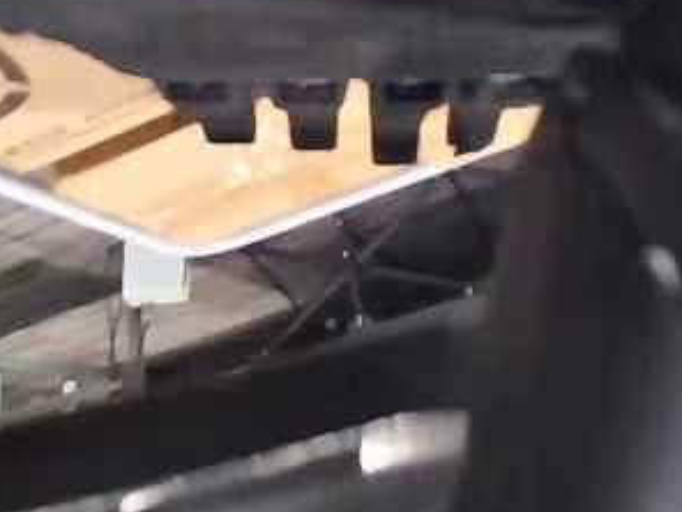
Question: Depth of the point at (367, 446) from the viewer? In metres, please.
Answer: 0.075

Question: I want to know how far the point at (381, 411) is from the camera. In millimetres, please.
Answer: 74

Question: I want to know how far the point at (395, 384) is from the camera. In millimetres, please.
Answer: 75

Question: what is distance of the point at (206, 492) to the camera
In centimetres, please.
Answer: 8.3

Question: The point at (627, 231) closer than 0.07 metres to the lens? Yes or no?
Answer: Yes.

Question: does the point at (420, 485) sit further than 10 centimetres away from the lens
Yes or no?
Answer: No.

